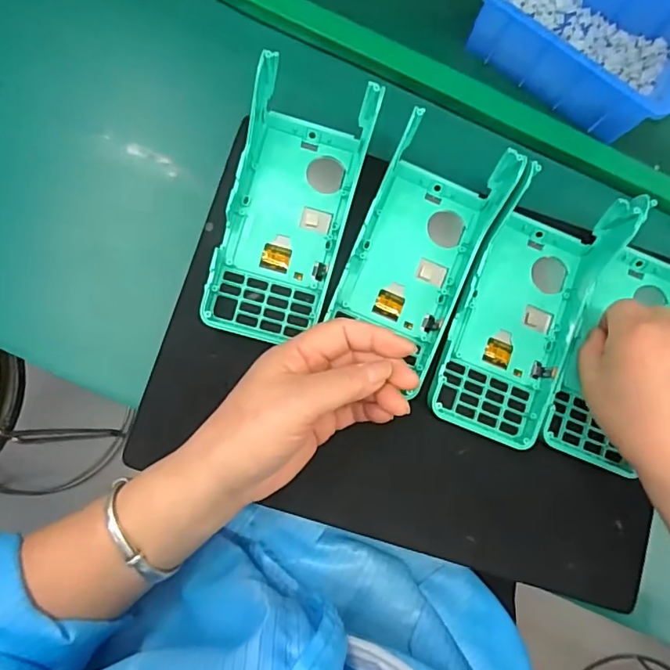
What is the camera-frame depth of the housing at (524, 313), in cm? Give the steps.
Opposite edges: (551, 228), (475, 433)
Physical size parallel to the image plane: about 14.3 cm
Size in the image = sqrt((551 - 475)^2 + (433 - 228)^2) = 219 px
Focal length: about 520 px
Distance = focal length * physical size / size in the image = 520 * 14.3 / 219 = 34.0 cm
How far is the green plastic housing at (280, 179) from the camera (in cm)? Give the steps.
Opposite edges: (278, 53), (210, 327)
Physical size parallel to the image plane: about 18.5 cm
Size in the image = sqrt((278 - 210)^2 + (327 - 53)^2) = 282 px
Distance = focal length * physical size / size in the image = 520 * 18.5 / 282 = 34.1 cm
